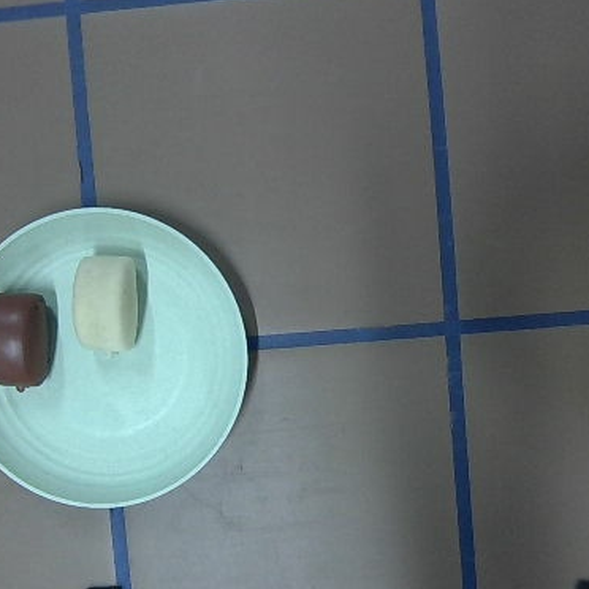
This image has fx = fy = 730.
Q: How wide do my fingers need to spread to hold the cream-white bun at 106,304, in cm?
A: ~4 cm.
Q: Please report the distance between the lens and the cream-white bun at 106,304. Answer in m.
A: ~0.47 m.
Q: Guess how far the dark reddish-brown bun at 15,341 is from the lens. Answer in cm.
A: ~47 cm.
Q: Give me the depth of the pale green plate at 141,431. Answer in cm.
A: ~51 cm.
